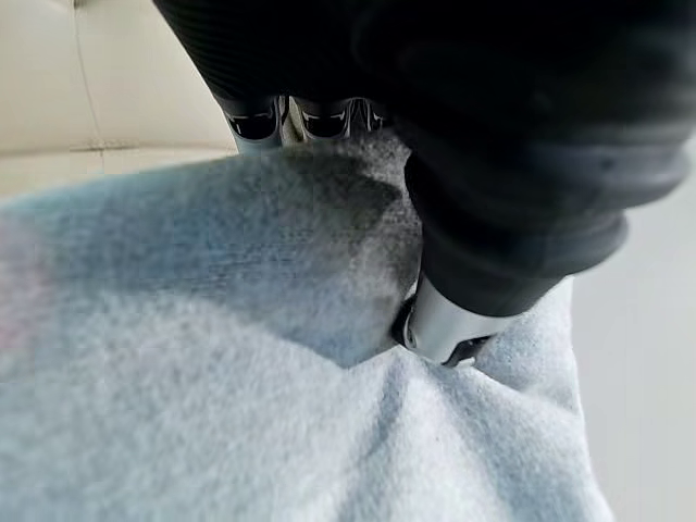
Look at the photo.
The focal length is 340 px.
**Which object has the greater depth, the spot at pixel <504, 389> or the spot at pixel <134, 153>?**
the spot at pixel <134, 153>

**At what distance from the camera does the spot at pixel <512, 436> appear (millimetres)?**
102mm

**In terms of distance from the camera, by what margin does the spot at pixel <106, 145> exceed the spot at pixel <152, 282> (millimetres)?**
350mm

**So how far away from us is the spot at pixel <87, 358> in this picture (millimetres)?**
83mm

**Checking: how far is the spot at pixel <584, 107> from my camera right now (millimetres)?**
44mm

